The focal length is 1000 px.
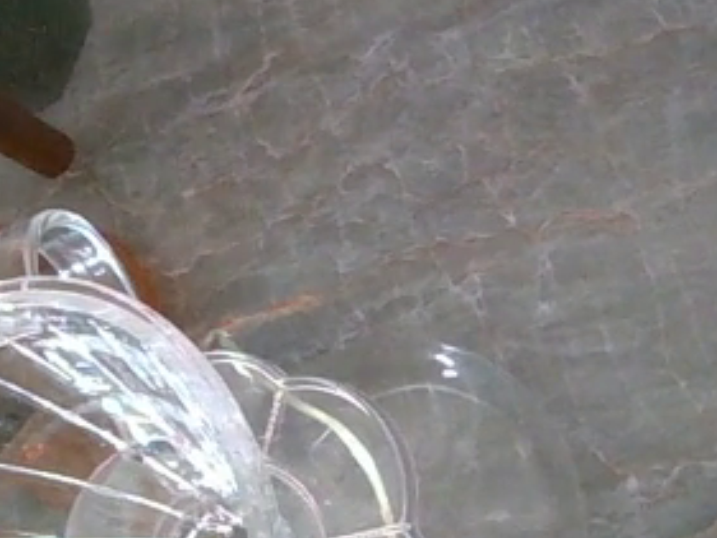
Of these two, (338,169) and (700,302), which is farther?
(338,169)

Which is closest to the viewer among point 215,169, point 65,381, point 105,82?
point 65,381

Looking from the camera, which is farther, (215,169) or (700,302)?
(215,169)

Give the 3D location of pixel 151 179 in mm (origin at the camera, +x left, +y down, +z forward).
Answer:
(83, -36, 398)

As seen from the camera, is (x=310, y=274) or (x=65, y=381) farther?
(x=310, y=274)

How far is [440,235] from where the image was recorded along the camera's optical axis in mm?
342

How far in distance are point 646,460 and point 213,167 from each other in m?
0.192

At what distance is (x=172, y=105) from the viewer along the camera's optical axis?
399 millimetres

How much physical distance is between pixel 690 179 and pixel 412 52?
0.355 ft

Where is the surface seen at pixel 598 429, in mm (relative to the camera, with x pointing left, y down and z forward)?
(-73, 49, 310)

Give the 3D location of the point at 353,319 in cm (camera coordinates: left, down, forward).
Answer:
(0.2, 1.8, 35.1)

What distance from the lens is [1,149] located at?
0.375 meters

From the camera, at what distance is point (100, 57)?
0.421 meters

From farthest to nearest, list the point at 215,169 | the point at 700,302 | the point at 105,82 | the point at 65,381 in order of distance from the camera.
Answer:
the point at 105,82 → the point at 215,169 → the point at 700,302 → the point at 65,381

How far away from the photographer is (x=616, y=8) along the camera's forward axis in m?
0.328

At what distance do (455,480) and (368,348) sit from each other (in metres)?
0.054

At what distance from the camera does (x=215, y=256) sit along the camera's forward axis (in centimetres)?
37.9

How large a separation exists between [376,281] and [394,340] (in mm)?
22

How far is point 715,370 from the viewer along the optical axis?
11.75 inches

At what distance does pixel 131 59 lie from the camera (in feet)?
1.353

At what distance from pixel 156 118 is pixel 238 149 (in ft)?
0.143

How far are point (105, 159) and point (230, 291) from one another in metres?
0.087

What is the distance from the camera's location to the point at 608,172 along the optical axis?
321mm
